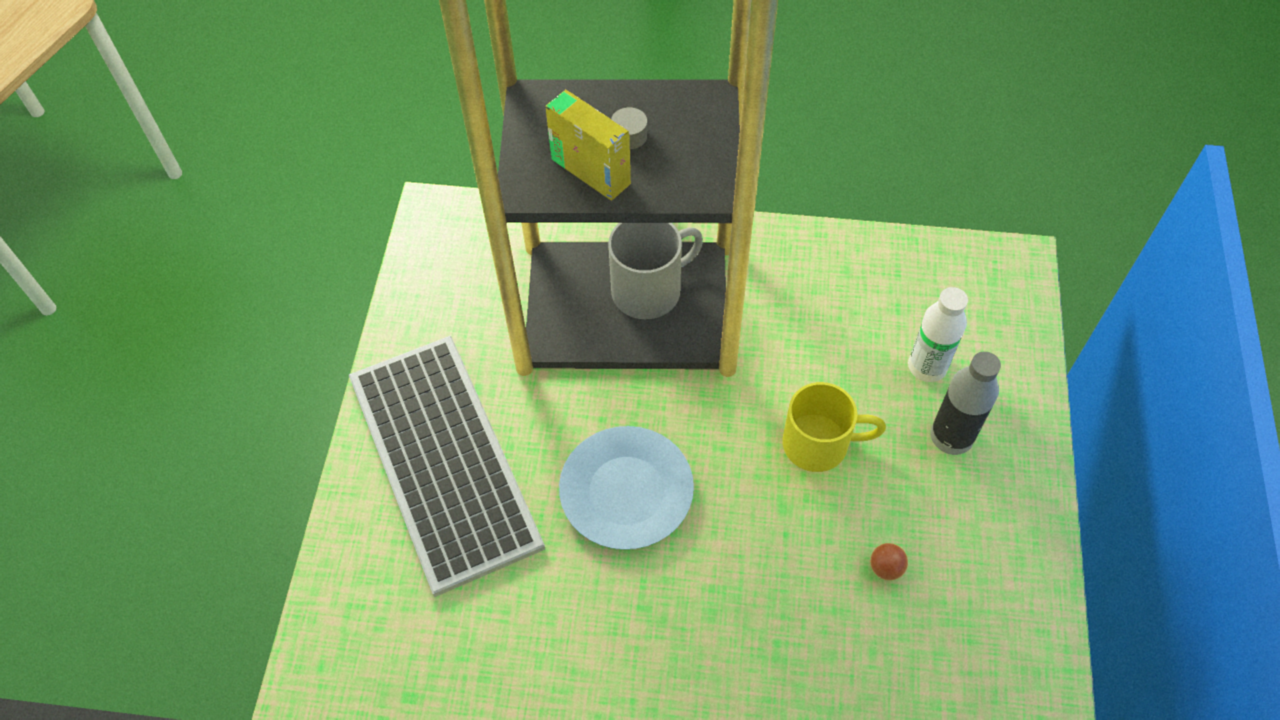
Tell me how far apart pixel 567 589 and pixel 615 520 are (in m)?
0.094

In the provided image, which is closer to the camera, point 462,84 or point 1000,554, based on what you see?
point 462,84

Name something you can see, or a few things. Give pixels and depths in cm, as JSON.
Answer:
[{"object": "cap", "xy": [633, 124], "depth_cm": 116.6}, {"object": "keyboard", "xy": [445, 466], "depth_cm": 131.5}]

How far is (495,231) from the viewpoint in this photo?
3.763 ft

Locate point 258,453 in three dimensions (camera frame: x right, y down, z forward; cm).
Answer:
(-68.4, 16.8, 207.3)

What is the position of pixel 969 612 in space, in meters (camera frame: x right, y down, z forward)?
(0.351, 0.269, 1.233)

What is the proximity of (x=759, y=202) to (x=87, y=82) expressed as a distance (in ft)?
4.932

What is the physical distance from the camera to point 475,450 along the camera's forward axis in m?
1.325

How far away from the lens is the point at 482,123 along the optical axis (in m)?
1.018

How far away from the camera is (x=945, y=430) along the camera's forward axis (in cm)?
129.7

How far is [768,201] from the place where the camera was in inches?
92.59

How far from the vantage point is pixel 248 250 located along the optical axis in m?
2.306

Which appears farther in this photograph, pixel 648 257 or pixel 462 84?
pixel 648 257

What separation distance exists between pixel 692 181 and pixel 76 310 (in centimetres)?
157.6

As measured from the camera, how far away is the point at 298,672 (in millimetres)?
1210

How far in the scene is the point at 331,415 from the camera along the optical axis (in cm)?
211.1

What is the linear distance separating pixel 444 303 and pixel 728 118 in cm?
45.5

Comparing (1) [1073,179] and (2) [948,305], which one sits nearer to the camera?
(2) [948,305]
